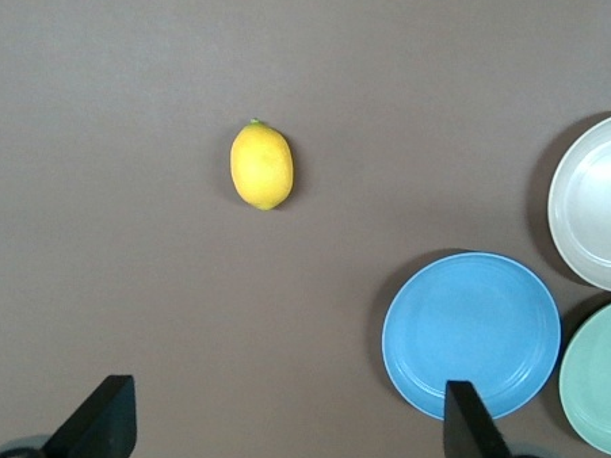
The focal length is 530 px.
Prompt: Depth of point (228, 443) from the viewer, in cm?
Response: 63.3 cm, roughly.

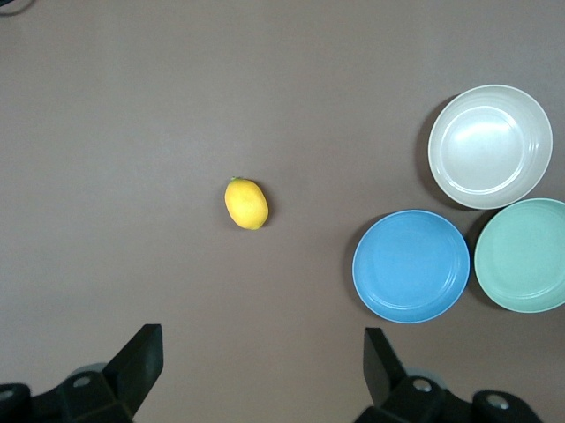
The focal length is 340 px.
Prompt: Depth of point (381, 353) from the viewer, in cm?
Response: 12.6 cm, roughly.

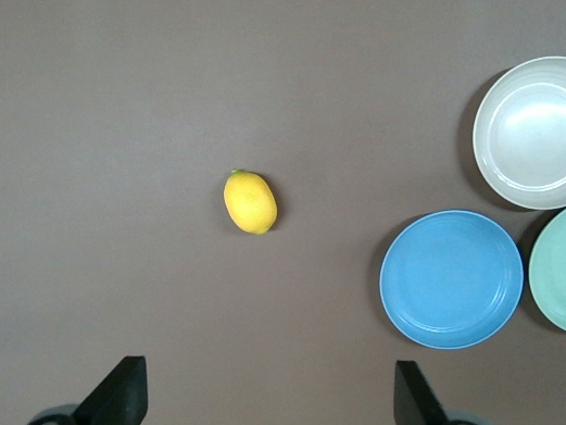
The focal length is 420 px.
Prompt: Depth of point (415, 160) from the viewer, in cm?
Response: 57.8 cm, roughly.

